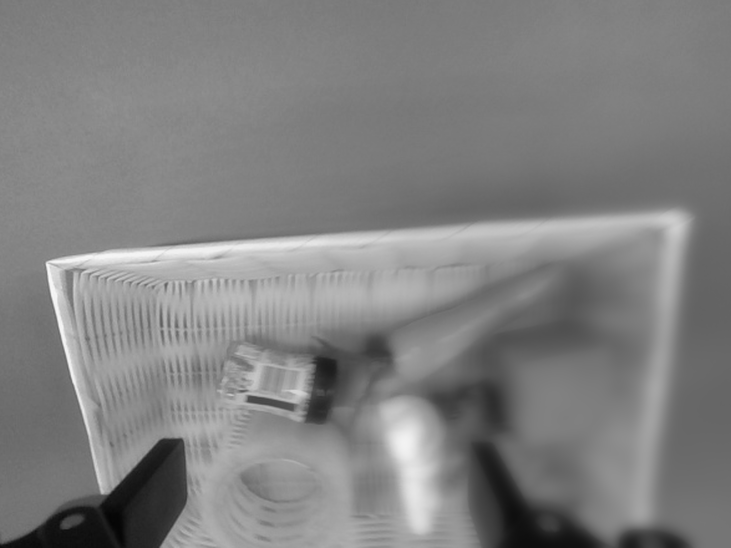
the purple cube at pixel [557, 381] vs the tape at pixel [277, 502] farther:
the tape
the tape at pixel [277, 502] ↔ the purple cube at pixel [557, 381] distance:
252 millimeters
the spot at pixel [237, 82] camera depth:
327 millimeters
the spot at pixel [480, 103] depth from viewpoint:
334 millimeters
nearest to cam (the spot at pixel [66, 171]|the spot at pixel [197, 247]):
the spot at pixel [197, 247]
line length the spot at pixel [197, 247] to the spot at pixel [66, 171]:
135 millimeters
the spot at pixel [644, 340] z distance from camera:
322 millimeters
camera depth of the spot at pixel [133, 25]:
317 millimeters
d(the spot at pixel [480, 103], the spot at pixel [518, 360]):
178 millimeters
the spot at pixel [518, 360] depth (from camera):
322 millimeters
